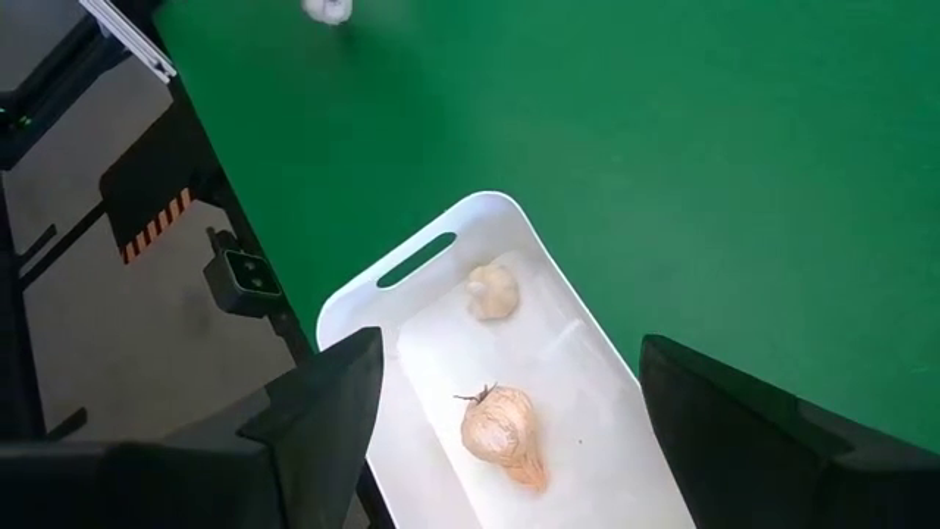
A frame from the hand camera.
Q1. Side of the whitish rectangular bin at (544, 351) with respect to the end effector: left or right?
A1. right

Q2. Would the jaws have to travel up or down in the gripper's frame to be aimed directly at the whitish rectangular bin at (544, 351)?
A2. down

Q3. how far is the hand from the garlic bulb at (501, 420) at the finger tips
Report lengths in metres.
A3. 0.17 metres

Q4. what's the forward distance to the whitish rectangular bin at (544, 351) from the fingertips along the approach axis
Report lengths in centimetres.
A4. 17 centimetres

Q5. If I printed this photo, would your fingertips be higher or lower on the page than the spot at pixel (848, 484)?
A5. higher

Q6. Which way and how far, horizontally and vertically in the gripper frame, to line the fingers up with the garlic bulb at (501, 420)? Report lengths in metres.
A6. right 0.01 metres / down 0.12 metres

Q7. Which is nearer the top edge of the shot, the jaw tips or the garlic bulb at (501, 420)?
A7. the jaw tips

